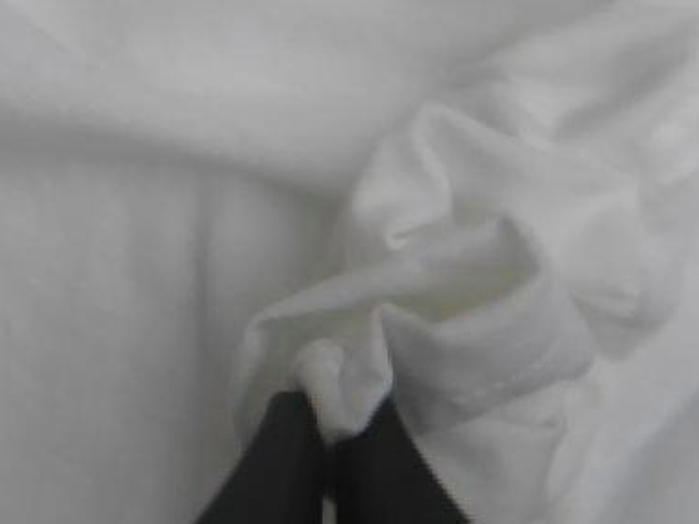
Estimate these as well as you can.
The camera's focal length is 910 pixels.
- Looking at this photo, what's the depth of point (30,252)? I need it in cm.
- 16.2 cm
- Point (171,13) is how far from the camera? I need it in cm.
- 15.1 cm
- am i right that point (460,56) is further from camera than point (429,386)
Write 1 for yes and 0 for no.
- 1
